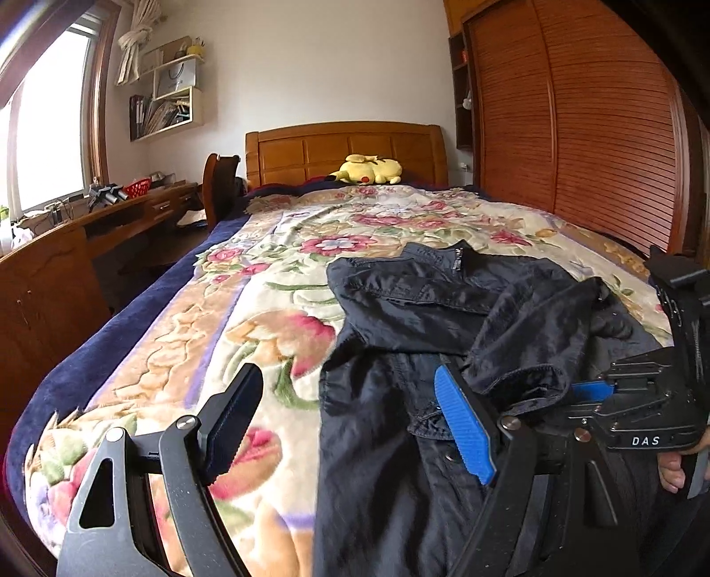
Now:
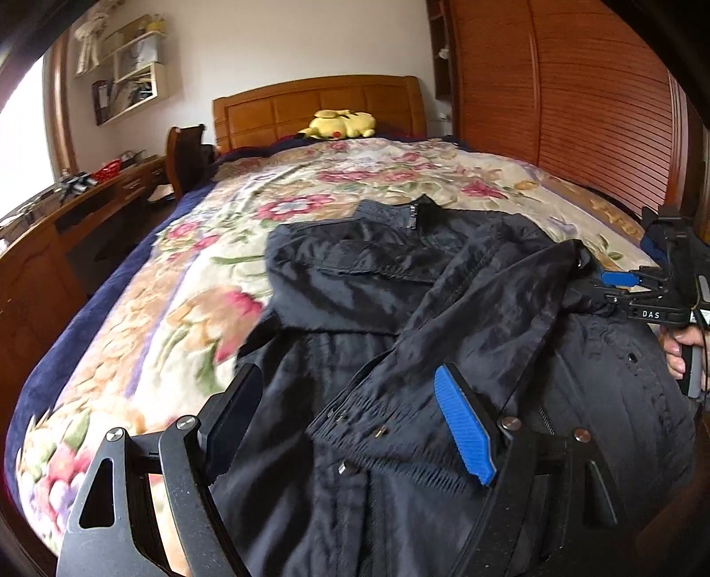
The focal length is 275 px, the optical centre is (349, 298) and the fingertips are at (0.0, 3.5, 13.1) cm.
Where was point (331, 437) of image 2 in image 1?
[430, 435]
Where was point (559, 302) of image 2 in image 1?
[588, 327]
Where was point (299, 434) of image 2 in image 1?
[403, 434]
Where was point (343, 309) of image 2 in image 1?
[416, 333]
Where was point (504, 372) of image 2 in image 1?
[559, 374]
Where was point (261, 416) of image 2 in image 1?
[367, 420]
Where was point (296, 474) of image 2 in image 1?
[407, 466]
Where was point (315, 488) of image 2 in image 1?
[429, 476]
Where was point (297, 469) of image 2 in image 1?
[407, 462]
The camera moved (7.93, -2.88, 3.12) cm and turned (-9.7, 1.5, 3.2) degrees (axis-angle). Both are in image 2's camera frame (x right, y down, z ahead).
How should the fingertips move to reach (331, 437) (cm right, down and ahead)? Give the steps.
In image 1: (430, 435)
Lens distortion: too large to triangulate
Estimated depth: about 18.0 cm
Right of the camera: about -1.3 cm
Down from the camera: about 10.0 cm
From the fingertips = (right, down, depth) - fingertips = (-1.3, 10.0, 18.0) - (0.0, 3.5, 13.1) = (-1.3, 6.5, 4.9) cm
Between the fingers? no
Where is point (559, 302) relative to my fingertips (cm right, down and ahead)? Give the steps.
In image 1: (588, 327)
Lens distortion: too large to triangulate
Estimated depth: about 24.1 cm
Right of the camera: about 23.5 cm
Down from the camera: about 0.5 cm
From the fingertips = (right, down, depth) - fingertips = (23.5, 0.5, 24.1) - (0.0, 3.5, 13.1) = (23.5, -3.0, 11.0) cm
Between the fingers? no
